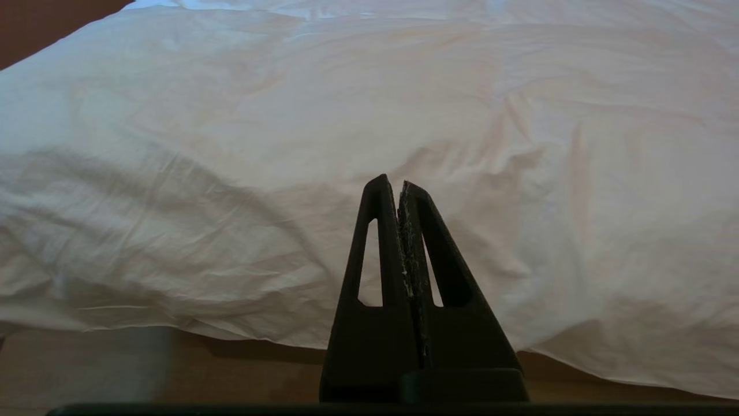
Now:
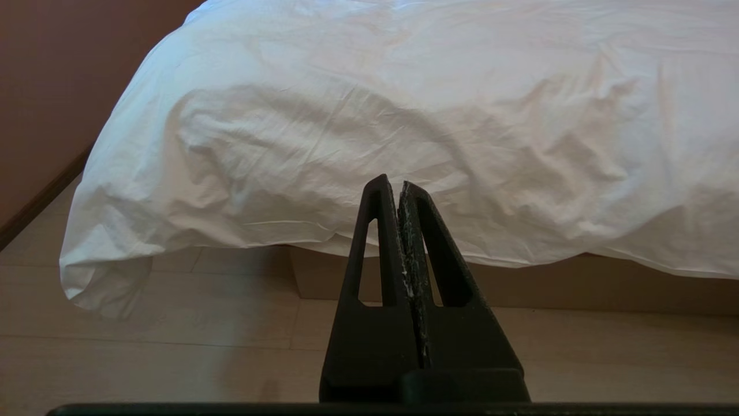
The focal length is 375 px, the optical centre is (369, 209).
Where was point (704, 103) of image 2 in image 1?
[629, 182]
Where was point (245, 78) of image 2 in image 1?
[48, 141]
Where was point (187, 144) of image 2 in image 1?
out of view
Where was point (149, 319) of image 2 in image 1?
[39, 379]
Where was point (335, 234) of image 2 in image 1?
[192, 320]
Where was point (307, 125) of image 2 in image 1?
[124, 201]
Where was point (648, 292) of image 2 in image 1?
hidden
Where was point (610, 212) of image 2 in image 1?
[512, 318]
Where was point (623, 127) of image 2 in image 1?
[526, 211]
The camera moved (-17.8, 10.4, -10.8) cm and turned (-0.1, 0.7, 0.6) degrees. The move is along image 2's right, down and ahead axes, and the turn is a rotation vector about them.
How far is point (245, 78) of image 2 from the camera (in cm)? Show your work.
Same point in image 1: (48, 141)
Lens distortion: small
With the camera's turn undone = (48, 141) rotated by (0.1, -0.7, -0.6) degrees = (39, 143)
Disparity in x = 39 - 245 = -206 px
Pixels from centre = 39 - 369 = -330 px
Depth = (focal length × move right - pixels from centre × move ahead) / disparity = (375 × (-17.8) - (-330) × (-10.8)) / (-206) = (-6675 - 3564) / (-206) = -10239 / (-206) = 49.7 cm
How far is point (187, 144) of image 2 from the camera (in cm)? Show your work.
Same point in image 1: out of view, so can't triangulate
Depth ≈ 50.4 cm
